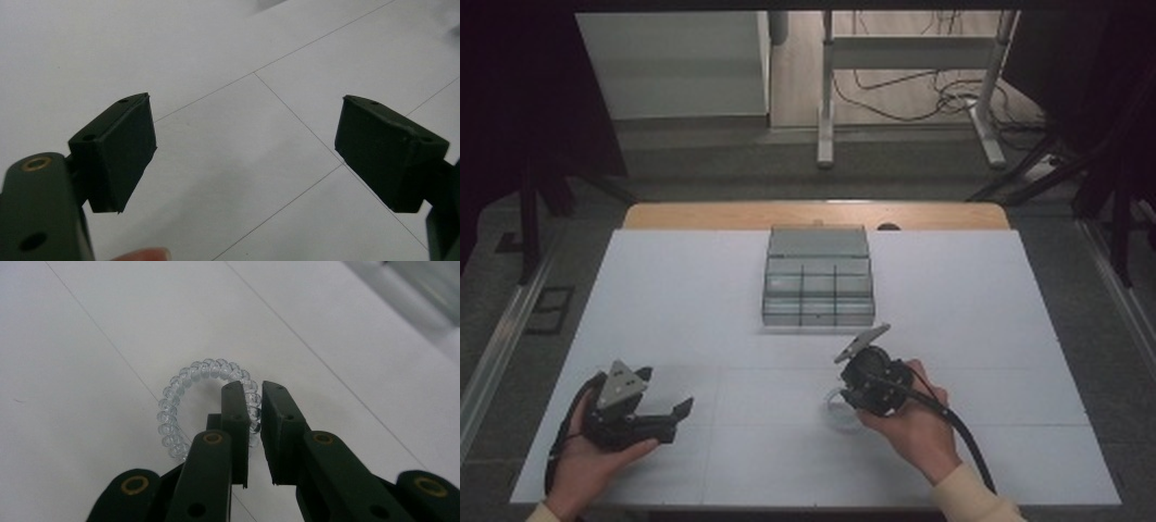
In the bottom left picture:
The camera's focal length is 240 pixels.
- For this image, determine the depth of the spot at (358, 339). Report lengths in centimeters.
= 14.8
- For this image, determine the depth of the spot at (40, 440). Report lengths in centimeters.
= 13.7
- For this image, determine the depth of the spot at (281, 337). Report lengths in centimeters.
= 14.9
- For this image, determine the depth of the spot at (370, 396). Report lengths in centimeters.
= 14.2
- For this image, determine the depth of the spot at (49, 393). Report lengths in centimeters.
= 14.2
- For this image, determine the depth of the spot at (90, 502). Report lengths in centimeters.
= 13.1
